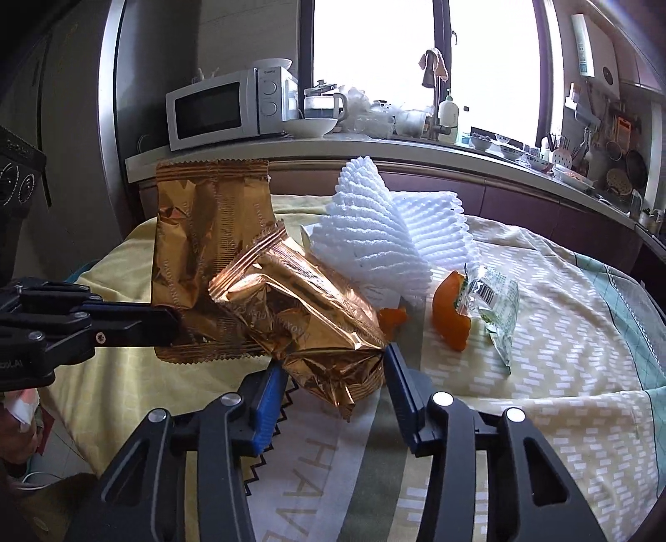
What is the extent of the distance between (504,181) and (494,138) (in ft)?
2.254

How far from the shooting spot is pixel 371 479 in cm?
10.1

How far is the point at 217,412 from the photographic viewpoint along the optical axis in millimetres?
69

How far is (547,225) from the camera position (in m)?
0.619

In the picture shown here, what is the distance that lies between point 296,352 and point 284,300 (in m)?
0.022

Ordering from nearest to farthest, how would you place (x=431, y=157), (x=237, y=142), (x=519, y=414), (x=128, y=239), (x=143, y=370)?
(x=519, y=414) < (x=143, y=370) < (x=128, y=239) < (x=431, y=157) < (x=237, y=142)

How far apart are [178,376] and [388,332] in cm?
15.2

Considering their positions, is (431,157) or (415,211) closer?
(415,211)

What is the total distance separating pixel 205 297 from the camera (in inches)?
4.33

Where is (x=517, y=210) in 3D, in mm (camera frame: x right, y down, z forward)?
(553, -240, 608)

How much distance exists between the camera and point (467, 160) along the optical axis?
54.5cm

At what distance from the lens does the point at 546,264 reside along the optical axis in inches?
10.12

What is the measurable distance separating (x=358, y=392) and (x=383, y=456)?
0.130 feet

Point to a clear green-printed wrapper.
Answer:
(495, 309)

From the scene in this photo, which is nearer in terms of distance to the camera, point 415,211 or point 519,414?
point 519,414

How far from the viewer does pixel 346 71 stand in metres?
0.898

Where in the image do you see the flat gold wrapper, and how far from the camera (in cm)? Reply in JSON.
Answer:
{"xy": [207, 250], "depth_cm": 11.1}

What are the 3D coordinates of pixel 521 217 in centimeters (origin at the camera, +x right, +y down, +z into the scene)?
(57.9, -22.2, 61.9)

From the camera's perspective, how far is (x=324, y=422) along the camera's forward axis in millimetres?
127
